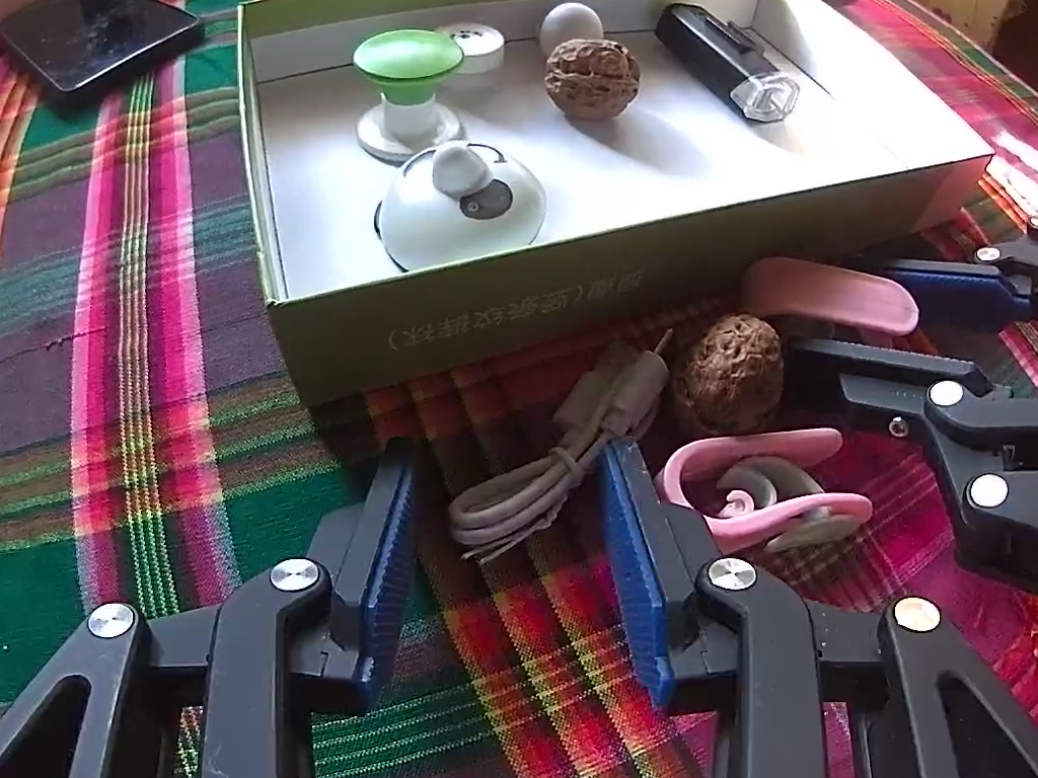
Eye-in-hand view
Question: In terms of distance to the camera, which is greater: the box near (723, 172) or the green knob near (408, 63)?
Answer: The box.

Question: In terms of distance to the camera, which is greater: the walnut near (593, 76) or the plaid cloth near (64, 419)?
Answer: The walnut.

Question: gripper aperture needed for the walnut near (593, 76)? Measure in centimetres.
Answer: Approximately 3.2 centimetres.

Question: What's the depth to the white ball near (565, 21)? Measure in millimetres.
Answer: Approximately 217 millimetres.

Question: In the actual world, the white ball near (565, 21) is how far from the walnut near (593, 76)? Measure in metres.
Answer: Approximately 0.039 metres.

